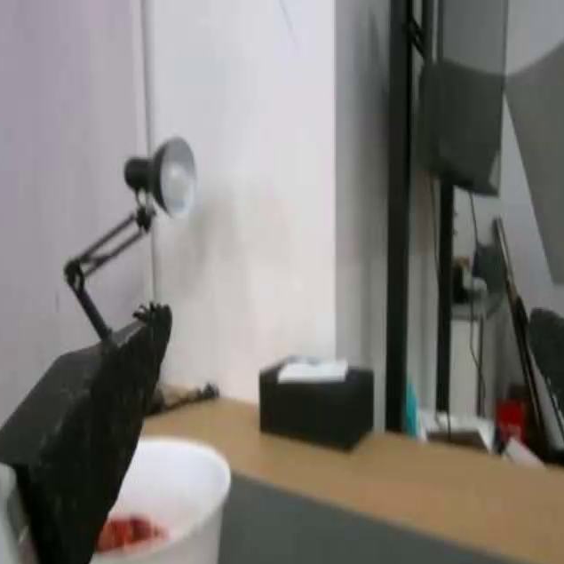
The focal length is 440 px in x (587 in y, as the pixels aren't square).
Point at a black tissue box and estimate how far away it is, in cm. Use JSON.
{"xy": [329, 414], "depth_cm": 80.0}
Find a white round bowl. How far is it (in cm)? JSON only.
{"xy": [175, 485], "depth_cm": 56.0}
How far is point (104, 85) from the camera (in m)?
1.17
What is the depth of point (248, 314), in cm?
102.7
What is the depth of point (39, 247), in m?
1.27
